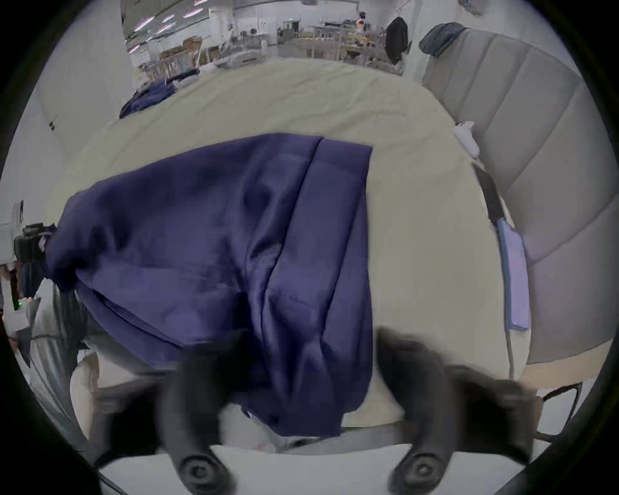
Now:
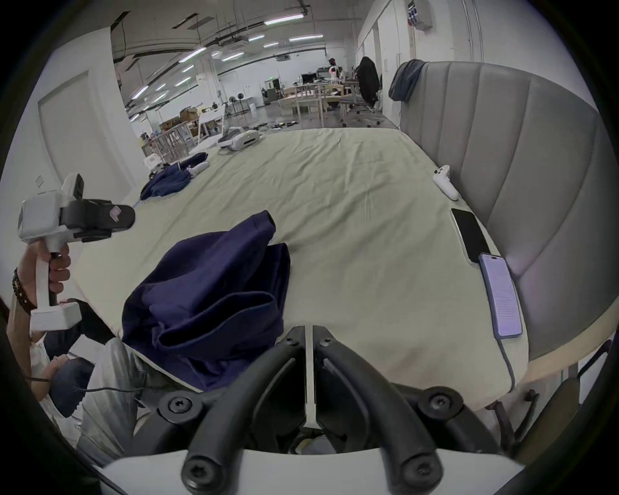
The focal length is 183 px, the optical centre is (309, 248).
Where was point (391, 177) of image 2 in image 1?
[406, 111]
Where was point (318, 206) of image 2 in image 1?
[312, 112]
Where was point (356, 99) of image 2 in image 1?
[378, 53]
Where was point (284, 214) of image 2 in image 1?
[267, 115]
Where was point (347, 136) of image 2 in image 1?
[360, 71]
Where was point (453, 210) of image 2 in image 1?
[473, 164]
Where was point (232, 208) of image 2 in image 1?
[208, 111]
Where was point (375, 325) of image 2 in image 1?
[368, 264]
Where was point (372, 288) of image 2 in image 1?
[369, 210]
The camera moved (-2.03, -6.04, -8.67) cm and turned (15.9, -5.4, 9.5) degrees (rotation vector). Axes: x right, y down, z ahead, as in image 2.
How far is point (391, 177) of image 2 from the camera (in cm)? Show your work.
Same point in image 1: (406, 111)
Lens distortion: too large to triangulate
Depth ≈ 45.4 cm
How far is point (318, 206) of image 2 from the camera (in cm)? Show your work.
Same point in image 1: (312, 112)
Lens distortion: too large to triangulate
Depth ≈ 40.1 cm
